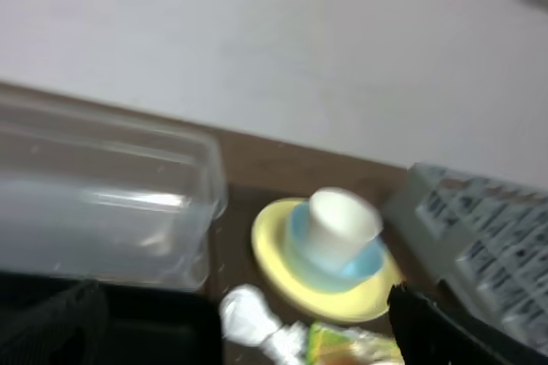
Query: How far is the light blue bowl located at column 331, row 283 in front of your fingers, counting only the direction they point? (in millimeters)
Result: around 198 mm
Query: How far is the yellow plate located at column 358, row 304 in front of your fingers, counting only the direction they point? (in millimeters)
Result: around 198 mm
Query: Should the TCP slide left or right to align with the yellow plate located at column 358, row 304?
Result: right
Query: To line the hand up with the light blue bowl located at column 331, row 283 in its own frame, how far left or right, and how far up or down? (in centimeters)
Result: right 9.0 cm; down 17.9 cm
